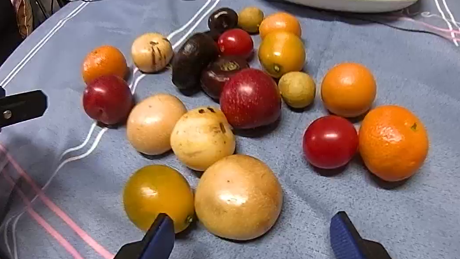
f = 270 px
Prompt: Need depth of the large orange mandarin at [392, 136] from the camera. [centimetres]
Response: About 13.1 centimetres.

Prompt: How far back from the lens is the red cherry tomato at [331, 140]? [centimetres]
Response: Looks like 14.5 centimetres.

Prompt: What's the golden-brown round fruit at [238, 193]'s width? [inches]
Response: Probably around 1.7 inches.

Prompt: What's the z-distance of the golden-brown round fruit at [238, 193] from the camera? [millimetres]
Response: The depth is 125 millimetres.

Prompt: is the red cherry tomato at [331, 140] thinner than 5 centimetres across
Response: Yes.

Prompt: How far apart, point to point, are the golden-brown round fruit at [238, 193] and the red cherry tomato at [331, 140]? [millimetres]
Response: Roughly 59 millimetres.

